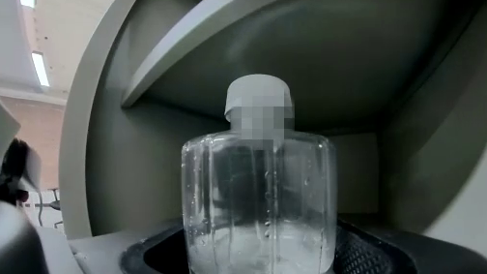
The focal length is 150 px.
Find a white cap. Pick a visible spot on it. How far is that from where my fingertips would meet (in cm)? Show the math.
Where the fingertips would meet: pixel (252, 212), depth ~ 10.7 cm
White cap: pixel (251, 91), depth ~ 9.0 cm
Forward = object depth - fingertip depth = 9.0 - 10.7 = -1.7 cm
Right of the fingertips ~ 0.1 cm
Down from the fingertips ~ -8.6 cm
Distance = sqrt(forward**2 + right**2 + down**2) = sqrt((-1.7)**2 + 0.1**2 + (-8.6)**2) = 8.8 cm
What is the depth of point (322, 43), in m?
0.085
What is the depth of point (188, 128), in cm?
20.1
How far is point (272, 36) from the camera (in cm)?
8.1
